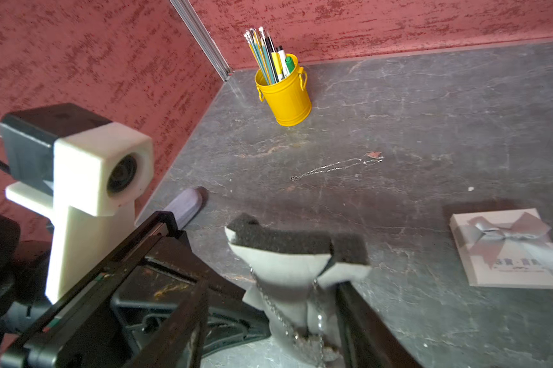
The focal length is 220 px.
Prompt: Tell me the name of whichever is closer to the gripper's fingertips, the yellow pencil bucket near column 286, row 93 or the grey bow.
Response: the grey bow

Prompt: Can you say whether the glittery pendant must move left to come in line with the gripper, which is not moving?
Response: yes

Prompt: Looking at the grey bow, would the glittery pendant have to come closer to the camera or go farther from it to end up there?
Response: farther

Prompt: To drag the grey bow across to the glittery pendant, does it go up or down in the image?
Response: down

